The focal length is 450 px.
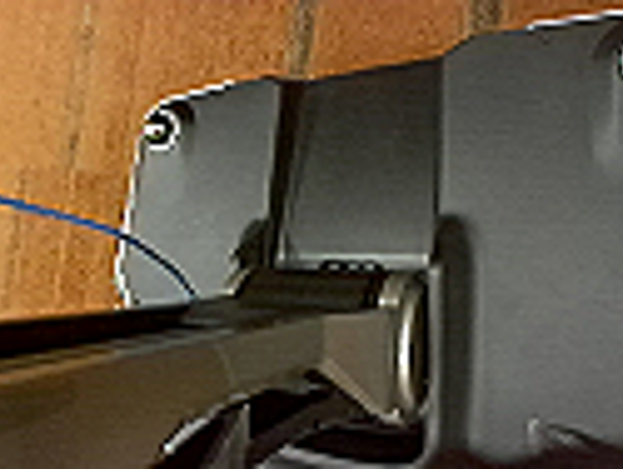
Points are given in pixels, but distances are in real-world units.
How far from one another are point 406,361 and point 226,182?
32.3 centimetres

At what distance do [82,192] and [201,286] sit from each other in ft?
2.416

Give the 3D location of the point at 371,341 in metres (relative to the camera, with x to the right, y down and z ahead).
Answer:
(0.042, 0.075, 0.314)

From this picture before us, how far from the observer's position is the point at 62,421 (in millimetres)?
142

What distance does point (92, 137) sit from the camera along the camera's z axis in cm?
111.6

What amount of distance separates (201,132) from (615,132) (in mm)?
449

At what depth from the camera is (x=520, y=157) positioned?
1.290ft

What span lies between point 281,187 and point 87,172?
785 millimetres

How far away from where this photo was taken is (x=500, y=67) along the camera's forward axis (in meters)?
0.411

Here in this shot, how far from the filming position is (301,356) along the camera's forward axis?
0.246 m

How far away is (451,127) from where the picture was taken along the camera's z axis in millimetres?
425

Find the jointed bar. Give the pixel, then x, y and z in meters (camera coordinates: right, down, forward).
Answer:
[156, 361], at (-0.058, 0.048, 0.172)

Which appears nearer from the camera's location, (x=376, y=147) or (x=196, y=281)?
(x=376, y=147)

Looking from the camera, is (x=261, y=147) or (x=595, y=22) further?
(x=261, y=147)

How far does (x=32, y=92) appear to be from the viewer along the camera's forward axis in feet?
4.034

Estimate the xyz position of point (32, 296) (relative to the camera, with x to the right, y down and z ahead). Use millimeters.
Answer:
(-697, 156, 1149)

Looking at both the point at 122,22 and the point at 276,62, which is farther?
the point at 122,22

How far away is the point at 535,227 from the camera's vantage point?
14.98 inches
